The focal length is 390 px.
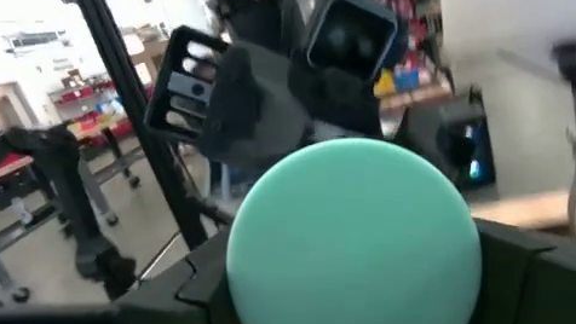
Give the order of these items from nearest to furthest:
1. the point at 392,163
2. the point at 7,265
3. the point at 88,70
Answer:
1. the point at 392,163
2. the point at 7,265
3. the point at 88,70

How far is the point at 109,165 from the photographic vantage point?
210.39 inches

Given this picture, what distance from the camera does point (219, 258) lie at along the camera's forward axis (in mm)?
74

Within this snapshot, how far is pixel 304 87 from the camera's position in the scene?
21.6 centimetres

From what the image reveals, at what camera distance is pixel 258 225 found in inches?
2.76

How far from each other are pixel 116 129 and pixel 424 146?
5923 millimetres

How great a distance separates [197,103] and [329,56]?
8.1 centimetres

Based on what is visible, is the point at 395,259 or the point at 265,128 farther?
the point at 265,128

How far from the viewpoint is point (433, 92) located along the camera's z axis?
2.149 m

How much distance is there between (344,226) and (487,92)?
4769 millimetres

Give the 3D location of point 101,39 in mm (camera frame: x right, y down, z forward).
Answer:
(-310, -204, 662)

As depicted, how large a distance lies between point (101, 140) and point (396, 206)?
5.986 meters

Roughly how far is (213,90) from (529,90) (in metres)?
4.511

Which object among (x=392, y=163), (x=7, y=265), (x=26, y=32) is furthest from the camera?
(x=26, y=32)

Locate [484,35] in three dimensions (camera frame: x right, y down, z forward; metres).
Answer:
(0.189, -0.121, 0.367)

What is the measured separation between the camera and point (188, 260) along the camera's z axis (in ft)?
0.243

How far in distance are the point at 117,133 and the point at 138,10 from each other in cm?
169.5

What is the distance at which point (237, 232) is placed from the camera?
0.071 m

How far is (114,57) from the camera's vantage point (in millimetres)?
671

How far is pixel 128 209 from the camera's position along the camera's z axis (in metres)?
4.662

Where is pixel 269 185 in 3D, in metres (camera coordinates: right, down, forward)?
(-0.003, 0.004, 0.070)

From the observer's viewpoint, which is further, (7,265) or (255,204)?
(7,265)
